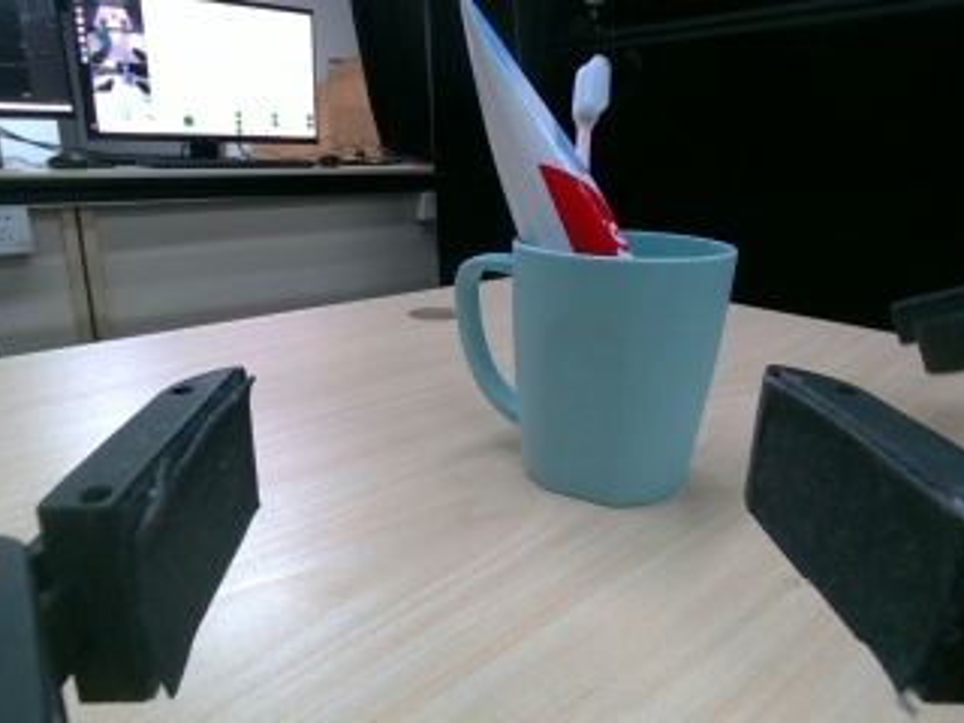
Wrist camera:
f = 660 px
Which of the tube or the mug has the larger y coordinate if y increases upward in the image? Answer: The tube.
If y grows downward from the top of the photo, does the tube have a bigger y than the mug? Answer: No.
